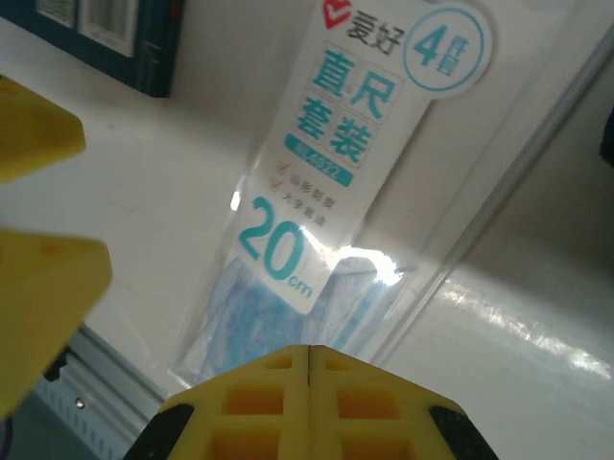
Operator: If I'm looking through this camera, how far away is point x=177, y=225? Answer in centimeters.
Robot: 18.3
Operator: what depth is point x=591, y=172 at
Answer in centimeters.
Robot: 9.7
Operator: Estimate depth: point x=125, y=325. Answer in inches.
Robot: 9.1
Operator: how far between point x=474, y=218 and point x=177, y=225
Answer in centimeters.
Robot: 13.2
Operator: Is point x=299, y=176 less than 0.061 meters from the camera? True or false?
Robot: false
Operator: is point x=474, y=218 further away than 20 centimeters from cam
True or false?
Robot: false
